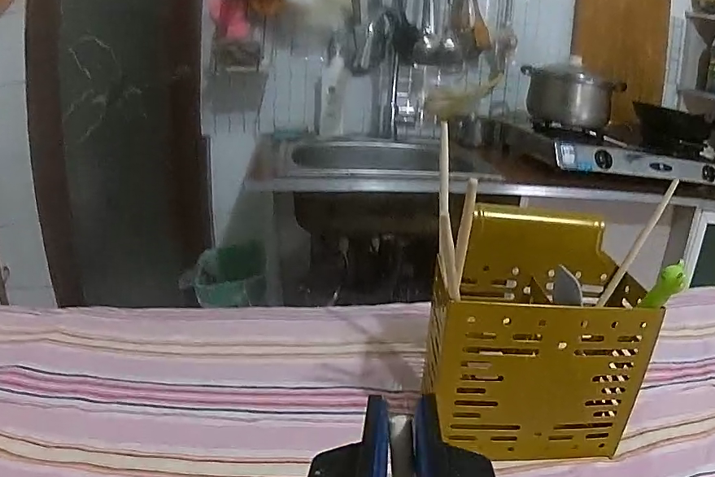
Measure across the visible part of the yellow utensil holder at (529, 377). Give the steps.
True size ≈ 18.2 cm
Opposite edges: (531, 459), (557, 212)
Size in pixels = √((557 - 531)² + (459 - 212)²) = 248 px
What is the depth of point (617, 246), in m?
1.308
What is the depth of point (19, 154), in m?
1.304
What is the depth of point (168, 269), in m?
1.625
